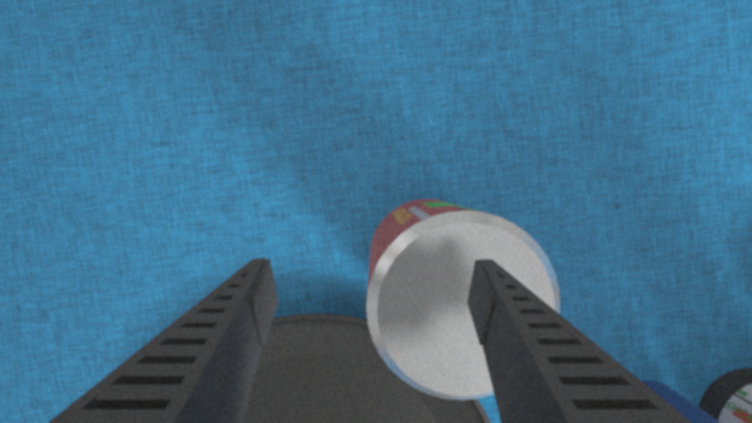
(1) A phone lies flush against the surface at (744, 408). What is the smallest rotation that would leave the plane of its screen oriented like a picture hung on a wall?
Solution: 0 deg
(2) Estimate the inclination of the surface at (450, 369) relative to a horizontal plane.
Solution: 0 deg
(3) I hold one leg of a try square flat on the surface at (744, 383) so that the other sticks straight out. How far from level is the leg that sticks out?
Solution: 1 deg
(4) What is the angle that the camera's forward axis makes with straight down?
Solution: 4 deg
